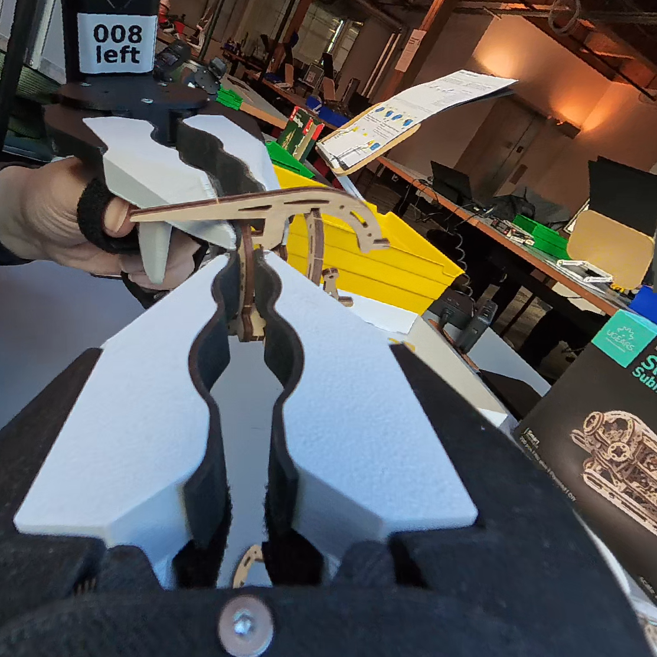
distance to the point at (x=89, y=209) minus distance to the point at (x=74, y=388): 9 centimeters.
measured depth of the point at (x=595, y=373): 50 centimeters.
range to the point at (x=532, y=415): 55 centimeters.
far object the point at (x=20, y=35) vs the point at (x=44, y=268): The point at (x=20, y=35).
